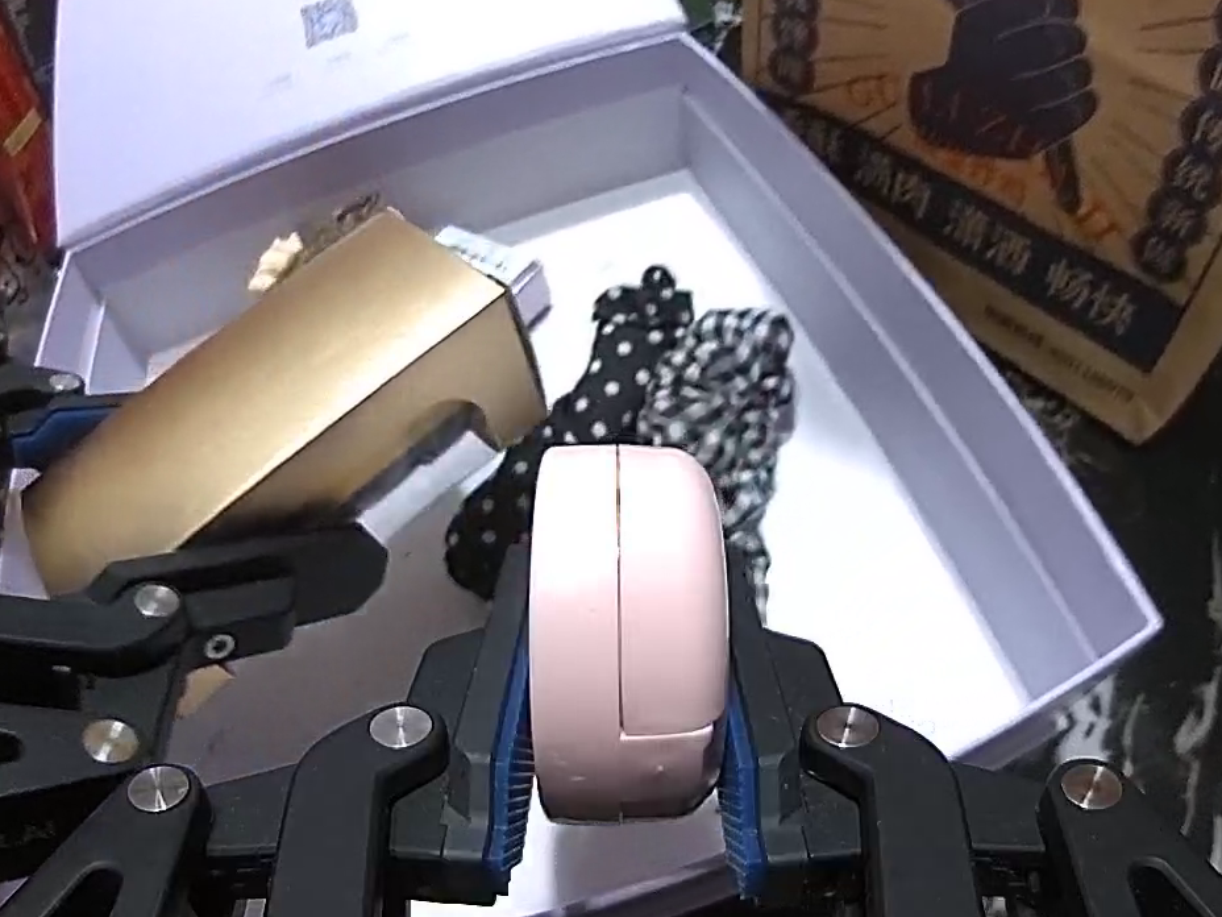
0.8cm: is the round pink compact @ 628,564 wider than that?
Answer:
Yes
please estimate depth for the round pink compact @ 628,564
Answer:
Roughly 8.2cm
